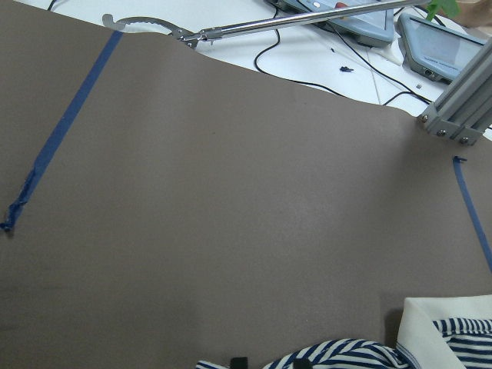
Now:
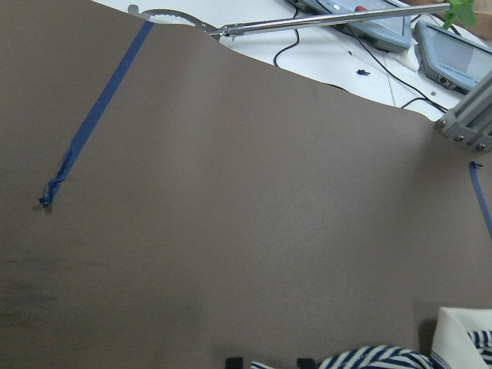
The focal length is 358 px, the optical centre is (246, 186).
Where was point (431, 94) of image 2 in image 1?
[416, 88]
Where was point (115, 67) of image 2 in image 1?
[82, 80]
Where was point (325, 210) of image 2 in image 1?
[303, 216]
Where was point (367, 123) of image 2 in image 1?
[347, 122]
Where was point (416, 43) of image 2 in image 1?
[399, 36]
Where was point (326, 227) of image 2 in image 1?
[304, 233]
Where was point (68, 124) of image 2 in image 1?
[31, 143]
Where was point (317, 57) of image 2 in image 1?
[299, 56]
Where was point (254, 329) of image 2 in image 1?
[229, 346]
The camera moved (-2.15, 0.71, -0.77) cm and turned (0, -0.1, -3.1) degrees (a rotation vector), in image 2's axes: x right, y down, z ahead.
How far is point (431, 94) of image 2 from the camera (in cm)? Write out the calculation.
In image 1: (416, 88)
Lens distortion: small
Corrected for the turn = (416, 88) rotated by (0, 0.1, 3.1) degrees = (422, 97)
Disparity in x = 422 − 431 = -9 px, too small to triangulate
Depth by eye ≈ 71.9 cm
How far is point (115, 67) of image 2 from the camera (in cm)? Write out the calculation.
In image 1: (82, 80)
Lens distortion: small
Corrected for the turn = (82, 80) rotated by (0, 0.1, 3.1) degrees = (89, 71)
Disparity in x = 89 − 115 = -26 px
Pixels from centre = 89 − 246 = -157 px
Depth = (focal length × move right − pixels from centre × move ahead) ÷ disparity = (358 × (-2.15) − (-157) × (-0.77)) ÷ (-26) = (-769.7 − 120.89) ÷ (-26) = -890.59 ÷ (-26) = 34.3 cm
